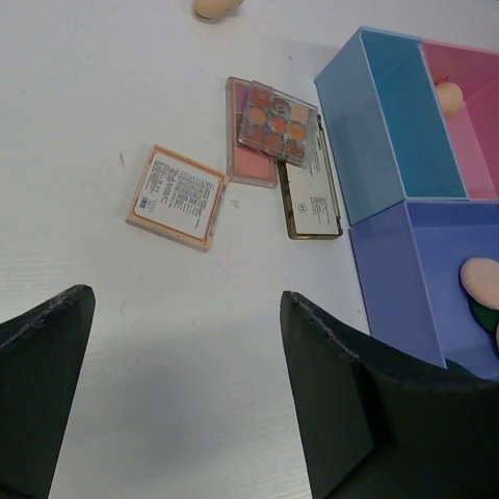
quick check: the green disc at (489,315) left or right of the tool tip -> right
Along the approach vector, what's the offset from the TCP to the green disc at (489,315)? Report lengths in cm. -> 13 cm
